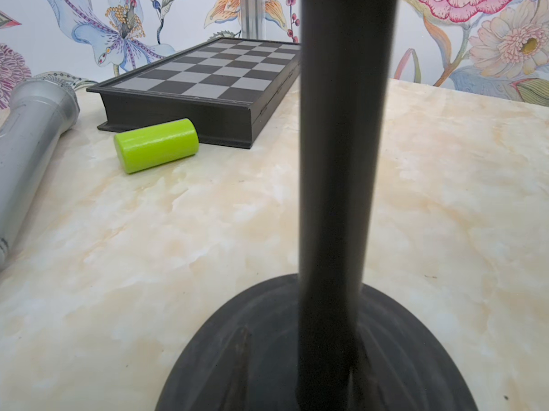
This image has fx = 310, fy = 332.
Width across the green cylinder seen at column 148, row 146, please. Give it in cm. 2.9 centimeters
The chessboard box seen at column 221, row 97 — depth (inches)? 11.1 inches
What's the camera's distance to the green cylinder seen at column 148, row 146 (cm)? 23.2 centimeters
